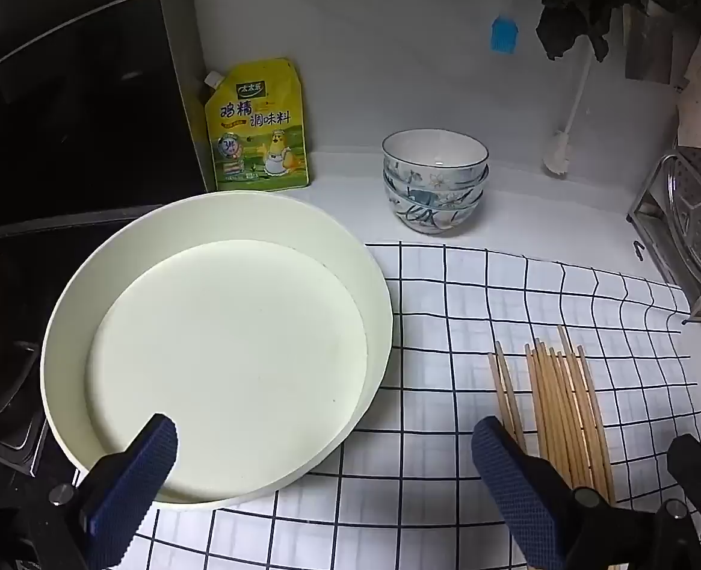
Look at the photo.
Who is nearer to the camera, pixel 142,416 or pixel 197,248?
Pixel 142,416.
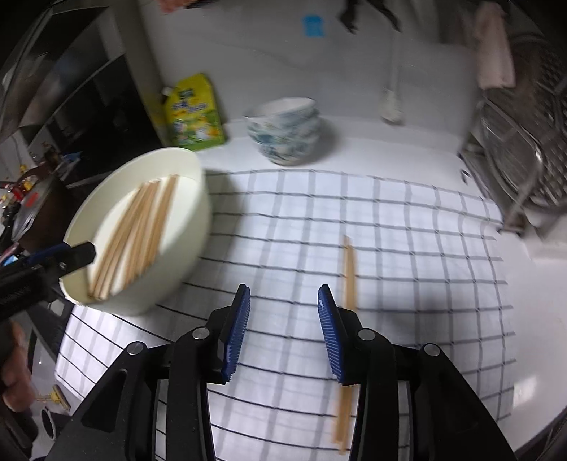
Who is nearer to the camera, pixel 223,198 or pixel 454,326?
Pixel 454,326.
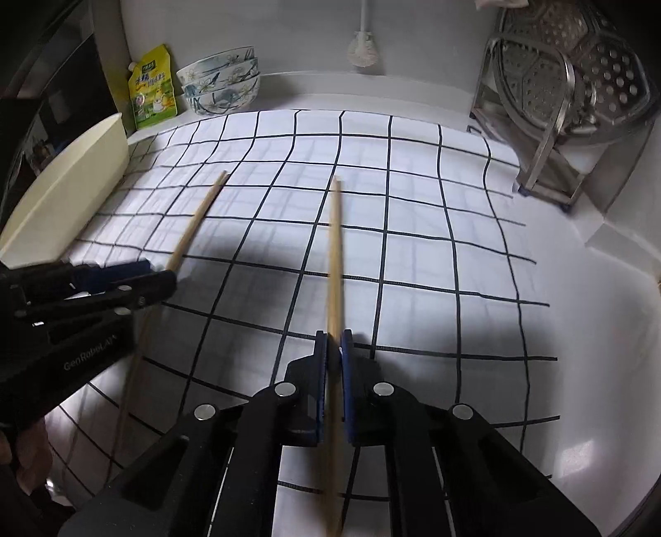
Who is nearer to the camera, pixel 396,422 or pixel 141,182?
Pixel 396,422.
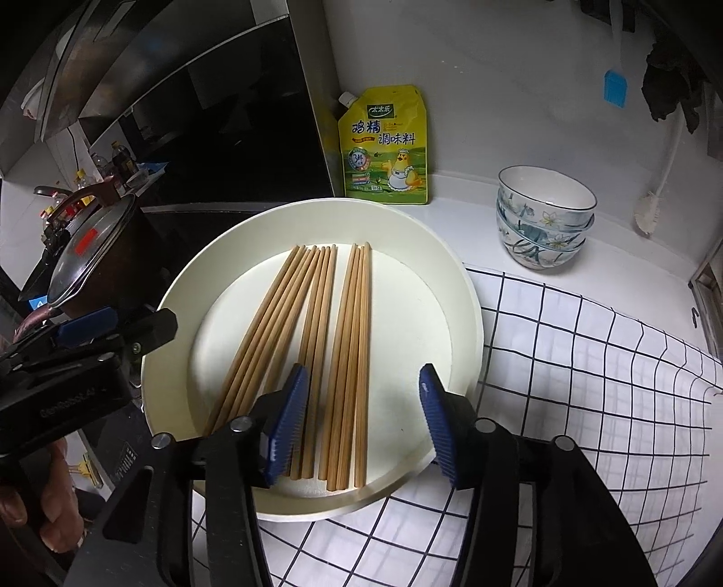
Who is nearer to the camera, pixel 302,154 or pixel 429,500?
Pixel 429,500.
